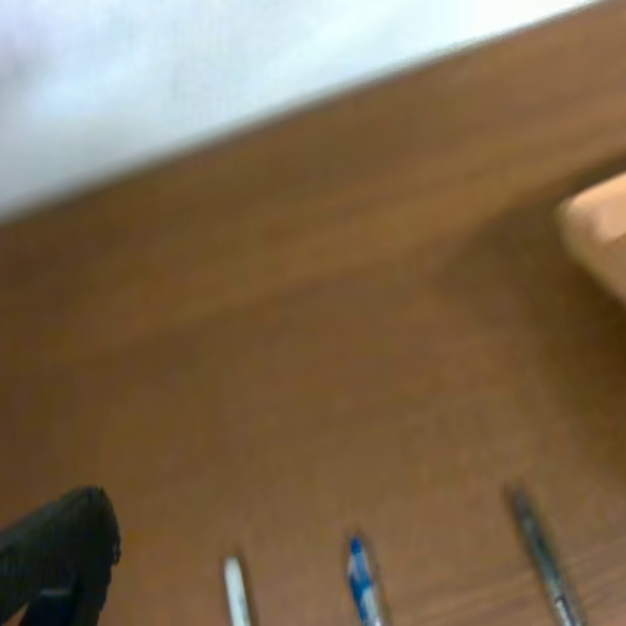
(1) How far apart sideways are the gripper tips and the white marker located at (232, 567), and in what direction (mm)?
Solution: left by 112 millimeters
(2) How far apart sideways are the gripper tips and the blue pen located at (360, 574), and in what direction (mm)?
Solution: left by 22 millimeters
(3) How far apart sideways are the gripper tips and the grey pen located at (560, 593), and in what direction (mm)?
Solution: right by 107 millimeters
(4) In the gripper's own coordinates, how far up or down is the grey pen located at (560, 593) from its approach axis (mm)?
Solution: down by 245 millimeters
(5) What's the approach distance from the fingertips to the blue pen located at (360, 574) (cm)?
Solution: 19.0 centimeters
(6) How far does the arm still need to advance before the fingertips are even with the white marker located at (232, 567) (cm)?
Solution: 20.2 centimeters
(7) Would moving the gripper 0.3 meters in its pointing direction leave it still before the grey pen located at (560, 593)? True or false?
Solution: false
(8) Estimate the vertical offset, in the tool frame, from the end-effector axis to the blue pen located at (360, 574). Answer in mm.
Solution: down by 249 millimeters
